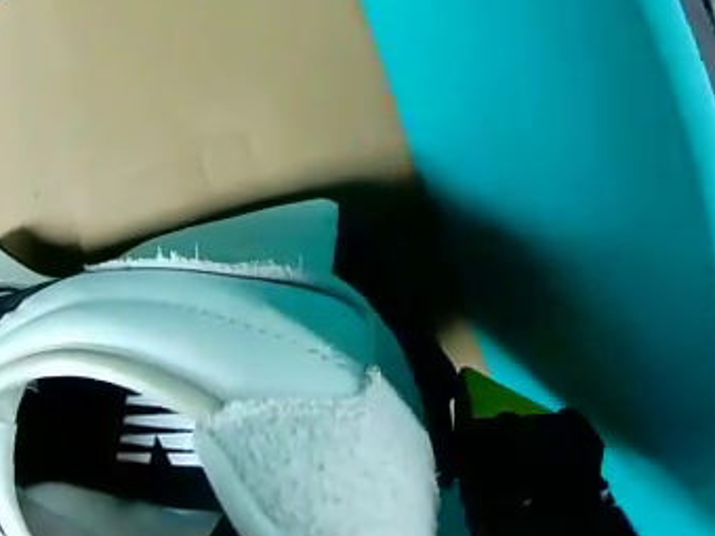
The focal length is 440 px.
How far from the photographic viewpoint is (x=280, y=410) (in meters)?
0.065

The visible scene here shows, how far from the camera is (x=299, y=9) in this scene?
0.510ft

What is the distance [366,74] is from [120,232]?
0.389 feet

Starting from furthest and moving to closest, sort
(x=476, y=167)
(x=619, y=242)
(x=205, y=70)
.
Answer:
(x=205, y=70) → (x=476, y=167) → (x=619, y=242)

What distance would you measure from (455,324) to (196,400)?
12.9cm

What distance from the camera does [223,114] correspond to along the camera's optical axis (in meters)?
0.160

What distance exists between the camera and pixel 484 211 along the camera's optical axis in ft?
0.389

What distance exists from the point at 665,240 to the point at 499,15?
0.051m

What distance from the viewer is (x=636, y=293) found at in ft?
0.205

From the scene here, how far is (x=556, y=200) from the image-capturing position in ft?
0.257

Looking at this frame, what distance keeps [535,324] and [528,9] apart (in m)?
0.081

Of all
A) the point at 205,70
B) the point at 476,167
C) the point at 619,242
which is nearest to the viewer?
the point at 619,242

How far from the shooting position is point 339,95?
162 mm

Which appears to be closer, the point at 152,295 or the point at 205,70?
the point at 152,295

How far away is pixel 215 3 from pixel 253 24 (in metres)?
0.021

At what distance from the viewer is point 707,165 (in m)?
0.039

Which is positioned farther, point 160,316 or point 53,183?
point 53,183

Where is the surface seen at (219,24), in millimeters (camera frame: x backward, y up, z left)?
(-154, 95, 60)

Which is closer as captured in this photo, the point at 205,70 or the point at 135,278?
the point at 135,278

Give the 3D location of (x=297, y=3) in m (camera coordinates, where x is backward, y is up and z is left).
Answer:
(-0.155, 0.105, 0.028)

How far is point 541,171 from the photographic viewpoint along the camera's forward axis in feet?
0.260

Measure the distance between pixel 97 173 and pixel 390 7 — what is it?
0.132 metres

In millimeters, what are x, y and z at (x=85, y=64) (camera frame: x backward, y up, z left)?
(-151, 81, 123)
